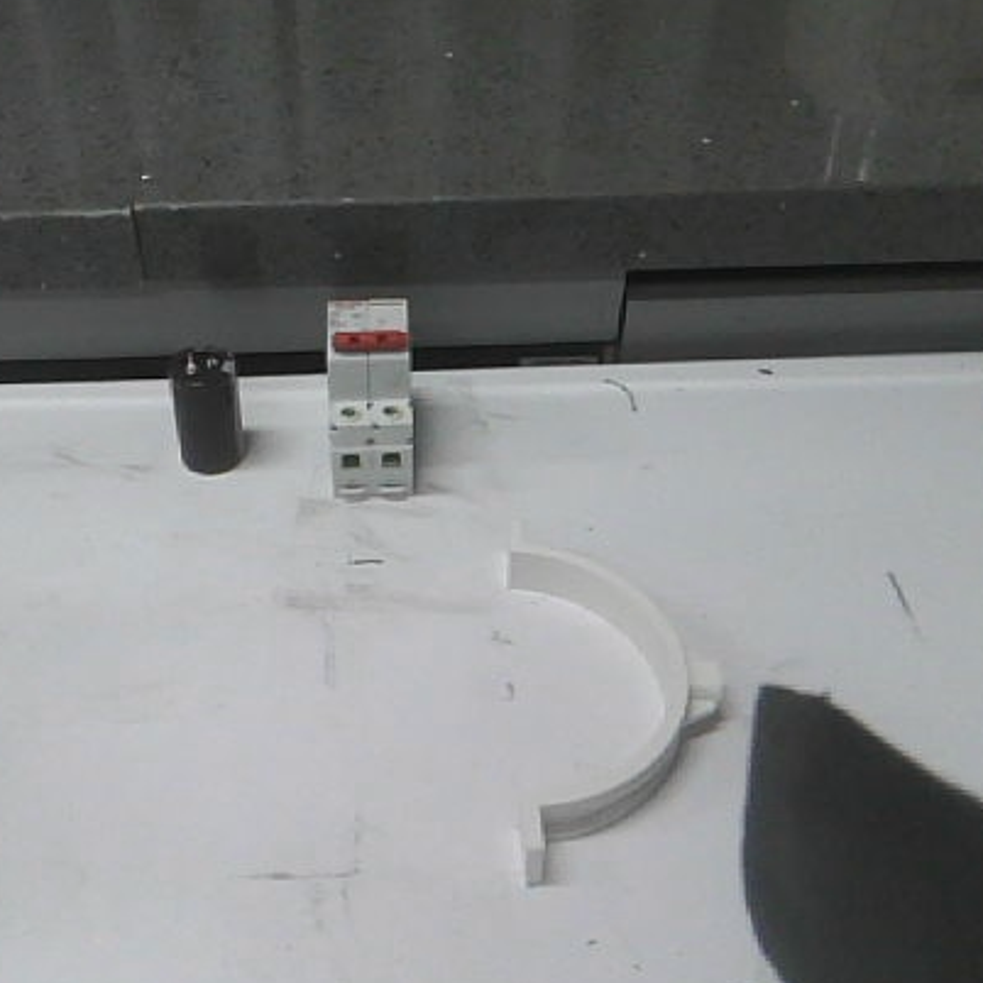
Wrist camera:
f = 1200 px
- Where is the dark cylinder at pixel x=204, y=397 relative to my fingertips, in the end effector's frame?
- left 0.067 m; down 0.076 m; forward 0.396 m
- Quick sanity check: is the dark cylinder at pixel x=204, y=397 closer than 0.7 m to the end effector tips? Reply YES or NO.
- YES
